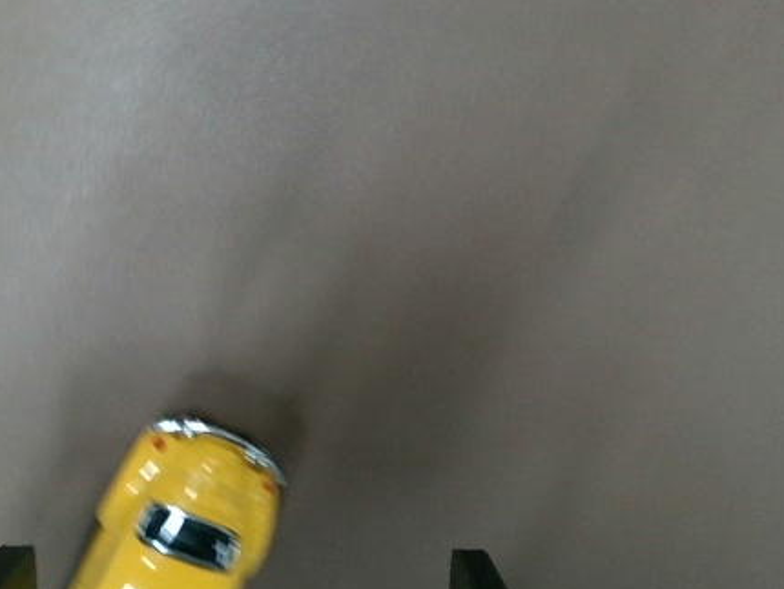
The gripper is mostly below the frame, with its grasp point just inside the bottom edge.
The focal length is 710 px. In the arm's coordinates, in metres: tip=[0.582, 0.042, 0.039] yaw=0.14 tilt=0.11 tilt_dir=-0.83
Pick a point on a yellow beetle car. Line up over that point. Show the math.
Yellow beetle car: pixel (188, 506)
Spot straight below the gripper: (245, 545)
Gap right in the picture ≈ -0.014 m
Gap up in the picture ≈ 0.011 m
Picture right, in the arm's axes = (cos(yaw), sin(yaw)) = (cos(0.14), sin(0.14)) = (0.990, 0.140)
Picture up, in the arm's axes = (-sin(yaw), cos(yaw)) = (-0.140, 0.990)
Move = gap right × picture right + gap up × picture up = -0.014 × (0.990, 0.140) + 0.011 × (-0.140, 0.990) = (-0.015, 0.009) m
New position = tip + move = (0.582, 0.042) + (-0.015, 0.009) = (0.567, 0.051) m
Distance to move = √((-0.015)² + 0.009²) = 0.017 m
Lined up to begin with (within 0.02 m)? 0.017 < 0.02, so yes
